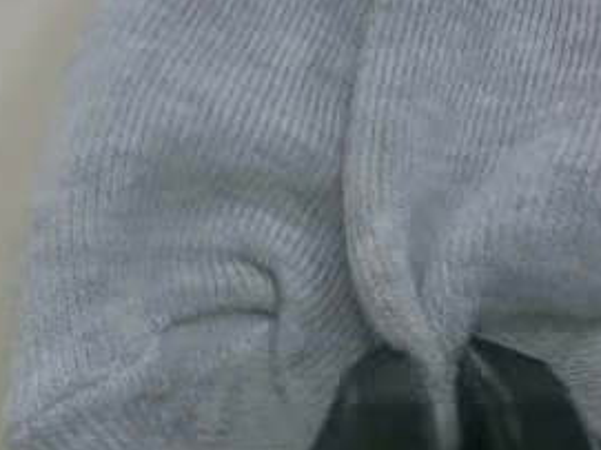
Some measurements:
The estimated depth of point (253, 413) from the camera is 94 mm.
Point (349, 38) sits 106 mm from the camera.
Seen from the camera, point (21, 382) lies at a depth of 88 mm.
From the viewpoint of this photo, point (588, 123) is 98 mm away.
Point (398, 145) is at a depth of 98 mm.
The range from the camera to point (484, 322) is 94 mm.
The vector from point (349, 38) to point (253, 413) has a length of 45 mm.
